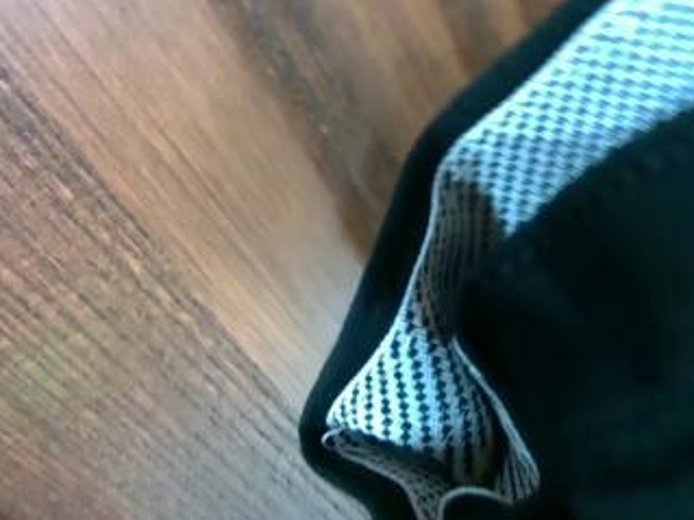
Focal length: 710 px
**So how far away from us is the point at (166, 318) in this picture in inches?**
4.1in

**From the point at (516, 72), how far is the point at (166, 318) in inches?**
2.4in

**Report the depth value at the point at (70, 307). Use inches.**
4.2in

